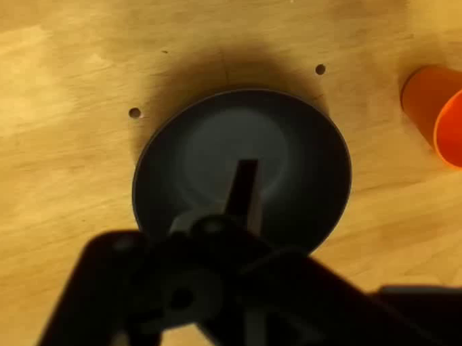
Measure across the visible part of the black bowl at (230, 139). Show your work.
Physical size ≈ 17.1 cm
Edges: (141, 155), (350, 177)
Apparent size = √((350 - 141)² + (177 - 155)²) = 210 px
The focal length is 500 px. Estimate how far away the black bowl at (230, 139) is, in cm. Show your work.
Distance from the camera = focal length × physical size / apparent size = 500 × 17.1 / 210 = 40.7 cm
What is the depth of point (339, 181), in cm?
43.0
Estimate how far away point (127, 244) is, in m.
0.106
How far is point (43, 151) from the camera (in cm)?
40.2
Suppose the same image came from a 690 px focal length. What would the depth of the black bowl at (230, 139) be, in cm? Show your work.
Distance from the camera = focal length × physical size / apparent size = 690 × 17.1 / 210 = 56.2 cm
